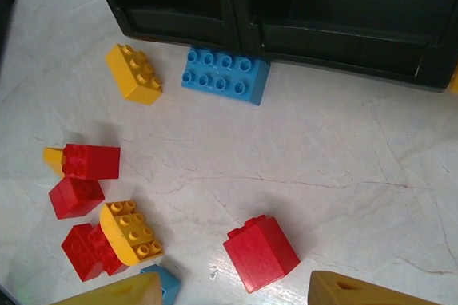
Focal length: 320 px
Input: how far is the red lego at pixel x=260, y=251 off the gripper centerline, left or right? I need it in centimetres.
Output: right 1.9 centimetres
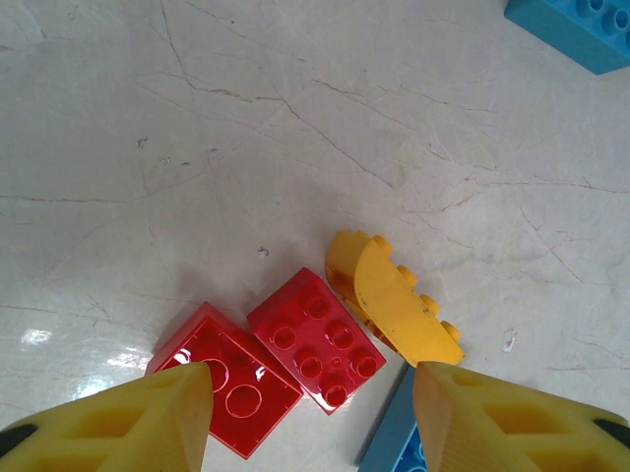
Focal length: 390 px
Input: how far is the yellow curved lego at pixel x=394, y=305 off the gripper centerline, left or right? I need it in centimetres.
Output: right 3.0 centimetres
